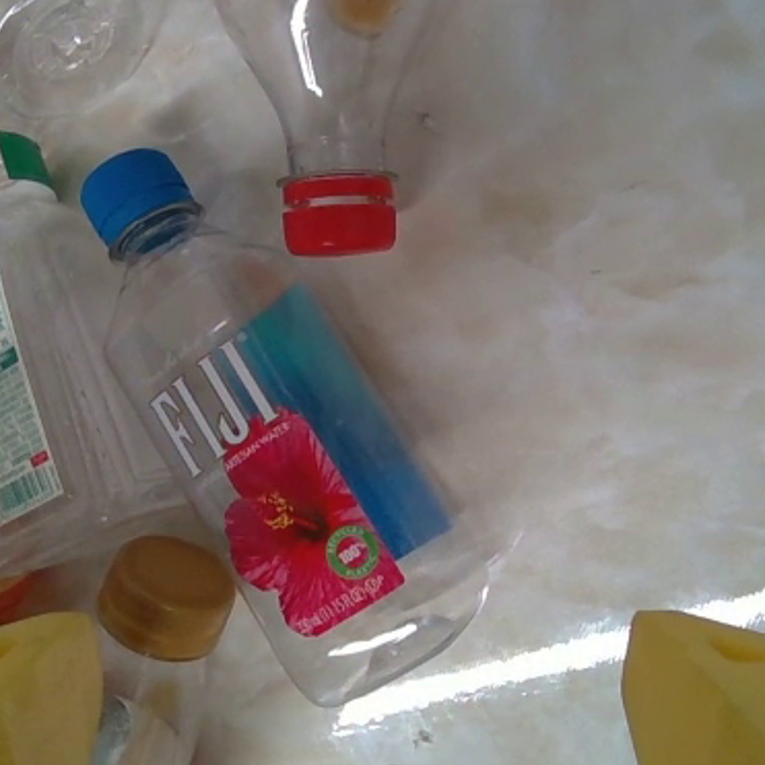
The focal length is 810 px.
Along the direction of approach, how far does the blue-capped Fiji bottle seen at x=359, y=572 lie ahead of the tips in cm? 8.4
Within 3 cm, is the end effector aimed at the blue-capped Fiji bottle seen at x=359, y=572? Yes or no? No
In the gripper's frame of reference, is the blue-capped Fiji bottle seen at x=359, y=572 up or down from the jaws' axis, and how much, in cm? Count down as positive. 6.2
